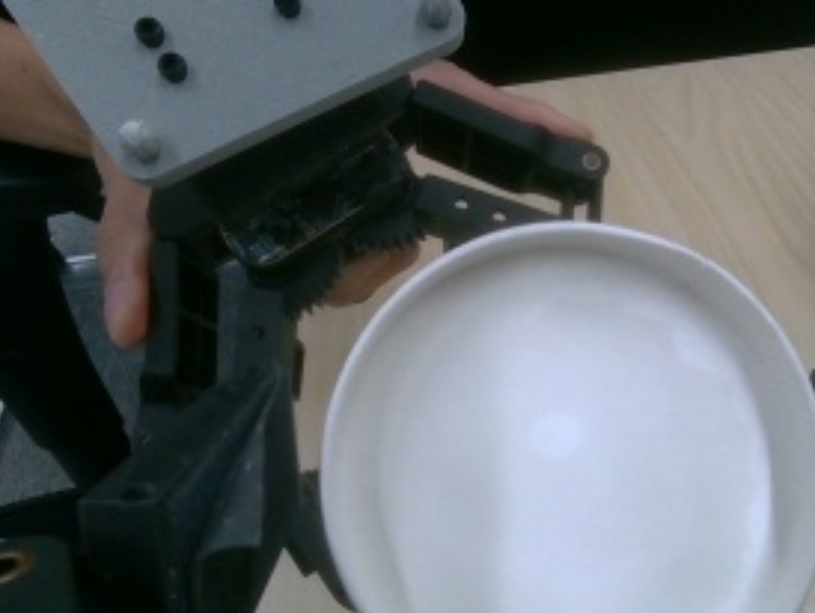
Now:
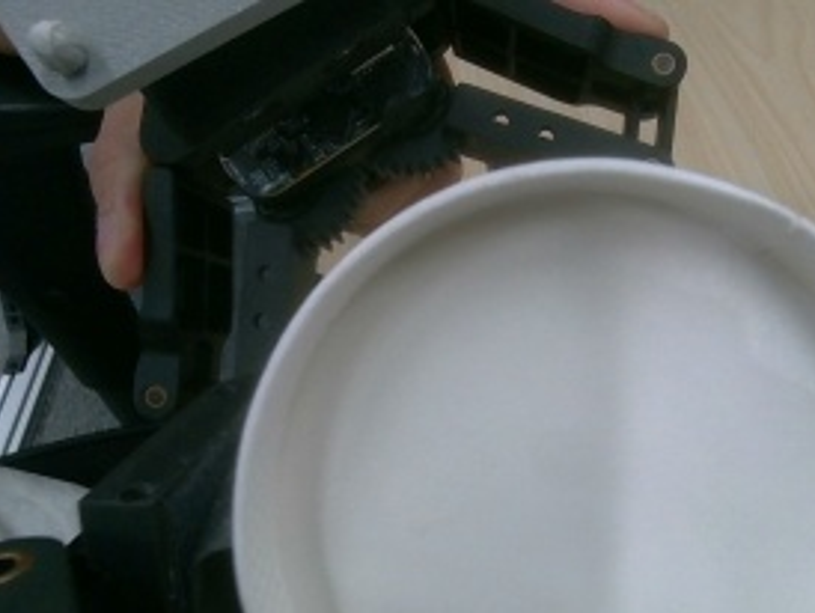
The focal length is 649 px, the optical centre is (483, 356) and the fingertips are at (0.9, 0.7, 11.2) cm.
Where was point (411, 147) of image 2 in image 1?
[386, 226]
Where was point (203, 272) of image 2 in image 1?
[197, 333]
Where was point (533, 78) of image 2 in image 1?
[485, 172]
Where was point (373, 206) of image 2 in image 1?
[348, 276]
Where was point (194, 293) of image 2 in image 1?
[189, 351]
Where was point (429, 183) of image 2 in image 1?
[397, 255]
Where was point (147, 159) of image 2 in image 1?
[153, 233]
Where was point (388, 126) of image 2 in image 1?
[369, 208]
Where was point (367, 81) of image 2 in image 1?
[352, 172]
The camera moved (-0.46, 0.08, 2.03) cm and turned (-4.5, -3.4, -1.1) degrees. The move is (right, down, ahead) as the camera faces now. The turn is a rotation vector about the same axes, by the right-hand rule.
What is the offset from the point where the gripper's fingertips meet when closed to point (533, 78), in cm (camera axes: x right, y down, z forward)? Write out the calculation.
Same point in image 1: (485, 172)
Lens distortion: small
Corrected for the turn = (485, 172) rotated by (4.5, 3.4, 1.1) degrees = (528, 116)
Shift in y = 116 − 78 = 38 px
Pixels from centre = 116 − 356 = -240 px
Depth = (focal length × move down − pixels from centre × move ahead) ÷ shift = (649 × 0.08 − (-240) × 2.03) ÷ 38 = (51.92 − (-487.2)) ÷ 38 = 539.12 ÷ 38 = 14.2 cm
Right of the camera = (x − centre x) × depth ÷ focal length = (533 − 483) × 14.2 ÷ 649 = 1.1 cm
Down from the camera = (y − centre y) × depth ÷ focal length = (78 − 356) × 14.2 ÷ 649 = -6.1 cm
From the fingertips = (right, down, depth) − fingertips = (1.1, -6.1, 14.2) − (0.9, 0.7, 11.2) = (0.2, -6.8, 3.0) cm
If I closed now, would that point be between the fingertips? no
